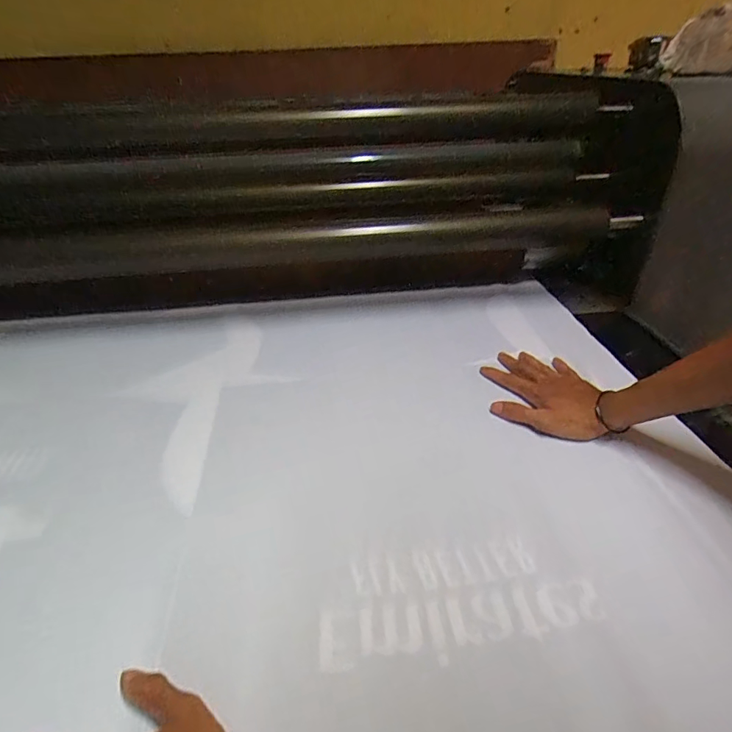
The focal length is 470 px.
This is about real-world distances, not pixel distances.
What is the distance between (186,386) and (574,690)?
517 mm

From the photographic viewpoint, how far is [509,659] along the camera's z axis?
1.136ft

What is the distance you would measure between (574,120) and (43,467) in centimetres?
88.1

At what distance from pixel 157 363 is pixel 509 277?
60.6 cm

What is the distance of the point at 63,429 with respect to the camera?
1.793ft

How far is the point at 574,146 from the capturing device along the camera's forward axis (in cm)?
75.2

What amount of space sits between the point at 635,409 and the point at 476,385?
0.645 ft

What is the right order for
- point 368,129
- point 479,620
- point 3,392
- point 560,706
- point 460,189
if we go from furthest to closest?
point 460,189 → point 368,129 → point 3,392 → point 479,620 → point 560,706

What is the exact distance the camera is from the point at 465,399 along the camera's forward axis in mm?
630

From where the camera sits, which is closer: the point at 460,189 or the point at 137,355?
the point at 137,355

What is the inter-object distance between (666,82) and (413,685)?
87.8 cm

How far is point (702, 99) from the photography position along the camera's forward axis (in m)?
0.706

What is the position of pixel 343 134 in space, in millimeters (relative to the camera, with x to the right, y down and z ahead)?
(-36, -363, 724)

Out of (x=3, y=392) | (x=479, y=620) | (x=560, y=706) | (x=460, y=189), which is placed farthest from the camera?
(x=460, y=189)

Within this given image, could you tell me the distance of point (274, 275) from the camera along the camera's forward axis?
2.331 ft

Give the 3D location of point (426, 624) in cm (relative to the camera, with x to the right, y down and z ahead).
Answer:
(4.7, 19.8, 36.7)

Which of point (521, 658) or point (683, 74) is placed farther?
point (683, 74)

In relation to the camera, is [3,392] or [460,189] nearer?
[3,392]

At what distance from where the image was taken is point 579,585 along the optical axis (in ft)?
1.291

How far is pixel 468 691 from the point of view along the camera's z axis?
333 millimetres

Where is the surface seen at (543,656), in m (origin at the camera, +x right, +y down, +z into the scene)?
(0.129, 0.210, 0.347)

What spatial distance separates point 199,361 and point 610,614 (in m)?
0.552

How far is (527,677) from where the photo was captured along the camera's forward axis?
339mm
